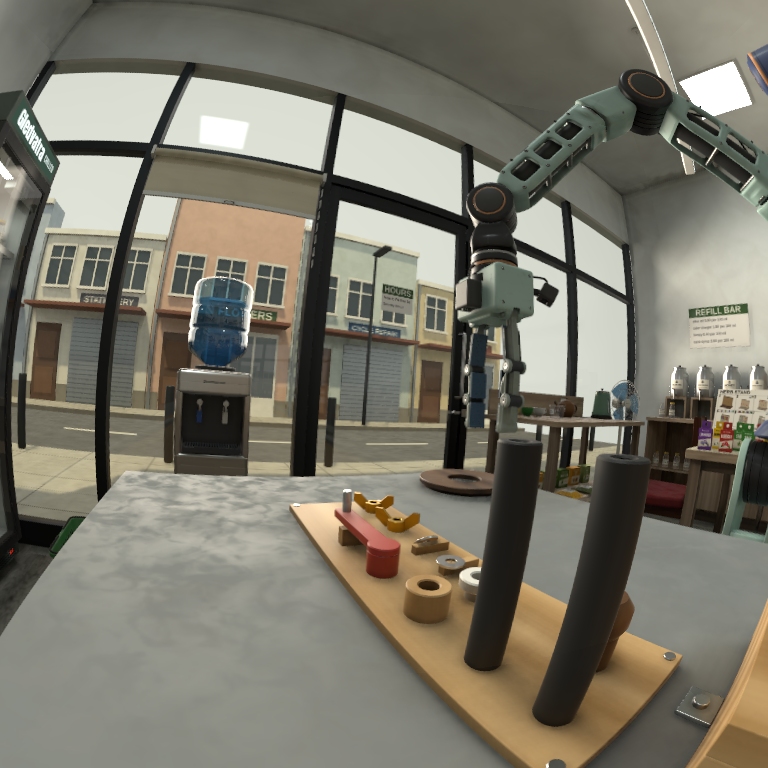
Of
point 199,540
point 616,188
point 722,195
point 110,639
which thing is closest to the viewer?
point 110,639

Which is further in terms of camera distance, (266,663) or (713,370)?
(713,370)

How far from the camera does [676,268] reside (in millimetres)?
2990

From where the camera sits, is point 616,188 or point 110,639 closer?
point 110,639

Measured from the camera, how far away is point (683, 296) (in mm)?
2936

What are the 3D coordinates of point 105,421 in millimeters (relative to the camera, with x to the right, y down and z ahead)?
(-1333, 179, 1411)

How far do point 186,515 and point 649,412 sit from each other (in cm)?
429.6

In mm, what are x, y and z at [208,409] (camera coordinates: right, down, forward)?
(-736, 107, 1427)

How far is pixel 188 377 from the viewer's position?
129.4cm

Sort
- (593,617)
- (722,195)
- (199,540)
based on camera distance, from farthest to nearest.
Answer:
(722,195) → (199,540) → (593,617)

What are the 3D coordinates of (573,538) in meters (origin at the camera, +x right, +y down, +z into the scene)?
(0.200, 0.163, 0.331)

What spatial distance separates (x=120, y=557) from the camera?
0.684 ft

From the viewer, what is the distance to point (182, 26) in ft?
4.496

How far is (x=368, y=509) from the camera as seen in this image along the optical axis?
1.270 ft

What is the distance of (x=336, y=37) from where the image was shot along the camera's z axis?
187.4 cm

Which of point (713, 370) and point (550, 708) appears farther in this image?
point (713, 370)

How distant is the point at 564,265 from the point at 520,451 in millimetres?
3302

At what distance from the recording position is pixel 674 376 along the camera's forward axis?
9.421ft

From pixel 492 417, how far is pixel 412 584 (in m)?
2.201

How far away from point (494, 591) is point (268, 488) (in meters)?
0.393

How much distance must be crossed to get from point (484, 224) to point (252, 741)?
527 millimetres

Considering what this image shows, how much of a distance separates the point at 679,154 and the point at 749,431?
11.398 ft

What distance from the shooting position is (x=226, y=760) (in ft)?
0.247
